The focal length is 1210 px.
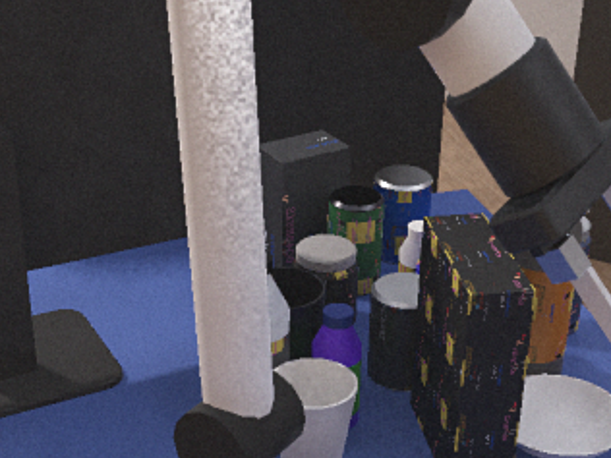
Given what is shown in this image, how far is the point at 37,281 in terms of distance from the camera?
1.49 meters

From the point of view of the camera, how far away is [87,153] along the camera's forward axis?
1248 mm

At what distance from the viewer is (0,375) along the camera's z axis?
127.5 centimetres

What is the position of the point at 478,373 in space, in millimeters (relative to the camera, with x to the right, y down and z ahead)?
(154, 130, 1071)

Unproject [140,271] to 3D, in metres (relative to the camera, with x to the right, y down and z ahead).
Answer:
(-0.205, 0.053, 1.514)

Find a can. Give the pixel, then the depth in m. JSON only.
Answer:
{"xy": [393, 331], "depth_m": 1.250}

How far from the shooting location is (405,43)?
2.265 feet

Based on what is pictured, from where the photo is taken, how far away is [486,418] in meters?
1.10

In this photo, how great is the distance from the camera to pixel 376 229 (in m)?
1.43

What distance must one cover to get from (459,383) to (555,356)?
23.1 cm

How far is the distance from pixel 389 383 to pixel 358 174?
23.96 inches

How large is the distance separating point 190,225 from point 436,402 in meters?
0.36

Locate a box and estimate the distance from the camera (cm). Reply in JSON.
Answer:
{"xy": [470, 352], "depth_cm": 105.9}

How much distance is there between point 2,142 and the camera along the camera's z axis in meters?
1.17

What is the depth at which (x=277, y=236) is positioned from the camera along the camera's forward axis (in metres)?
1.48
